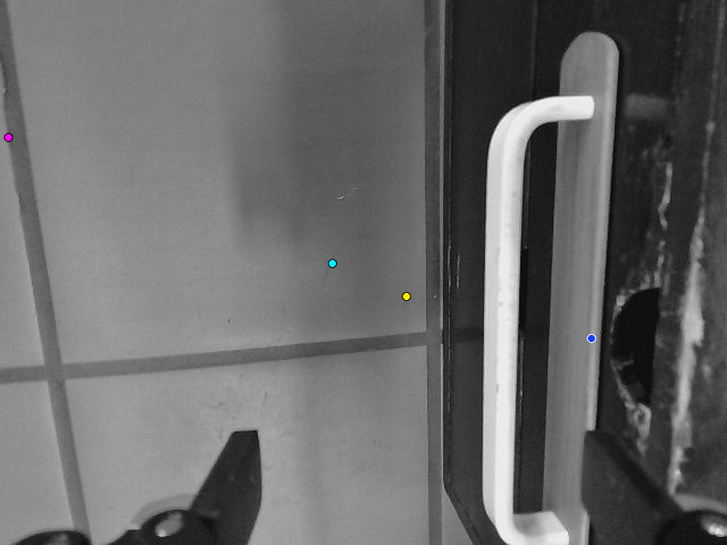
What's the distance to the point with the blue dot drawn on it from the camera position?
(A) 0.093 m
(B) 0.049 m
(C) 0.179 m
(C) 0.179 m
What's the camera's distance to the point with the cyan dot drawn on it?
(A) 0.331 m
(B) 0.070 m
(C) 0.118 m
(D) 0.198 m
(A) 0.331 m
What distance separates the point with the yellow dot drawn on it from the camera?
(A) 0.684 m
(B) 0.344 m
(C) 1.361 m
(B) 0.344 m
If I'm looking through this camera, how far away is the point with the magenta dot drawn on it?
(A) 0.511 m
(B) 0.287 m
(B) 0.287 m
